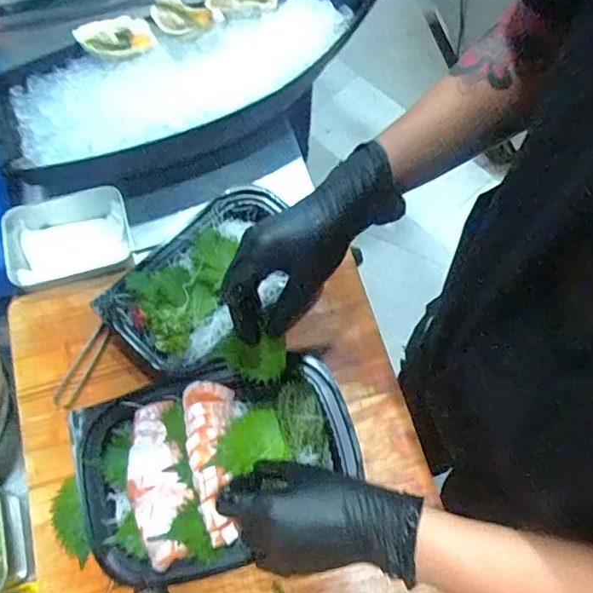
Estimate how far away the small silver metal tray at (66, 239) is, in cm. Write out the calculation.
Endpoints: (4, 254), (128, 225)
Physical size ~ 15.2 cm
Size in pixels = sqrt((128 - 4)**2 + (254 - 225)**2) = 127 px
Focal length ~ 500 px
Distance from the camera = focal length * physical size / size in pixels = 500 * 15.2 / 127 = 59.8 cm
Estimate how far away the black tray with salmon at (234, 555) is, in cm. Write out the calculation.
Endpoints: (82, 502), (359, 444)
Physical size ~ 26.2 cm
Size in pixels = sqrt((359 - 82)**2 + (502 - 444)**2) = 283 px
Distance from the camera = focal length * physical size / size in pixels = 500 * 26.2 / 283 = 46.3 cm
